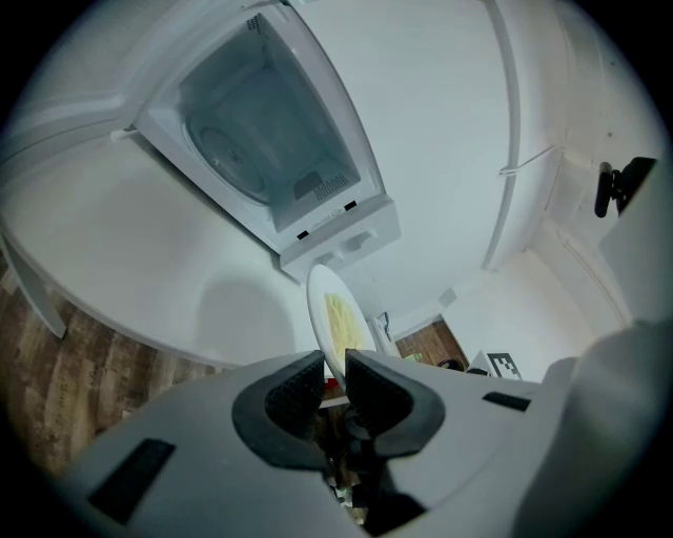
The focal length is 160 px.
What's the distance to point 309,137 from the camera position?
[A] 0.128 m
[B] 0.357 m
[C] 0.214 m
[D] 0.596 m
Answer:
[B] 0.357 m
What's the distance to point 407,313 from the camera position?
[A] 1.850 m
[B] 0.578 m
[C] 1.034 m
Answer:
[A] 1.850 m
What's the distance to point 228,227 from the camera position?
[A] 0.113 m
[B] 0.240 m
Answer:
[B] 0.240 m
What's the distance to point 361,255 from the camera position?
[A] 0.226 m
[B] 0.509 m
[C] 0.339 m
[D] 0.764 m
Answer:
[C] 0.339 m
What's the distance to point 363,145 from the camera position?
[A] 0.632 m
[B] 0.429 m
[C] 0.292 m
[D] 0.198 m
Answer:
[D] 0.198 m
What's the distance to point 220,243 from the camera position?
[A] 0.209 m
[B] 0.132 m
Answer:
[A] 0.209 m
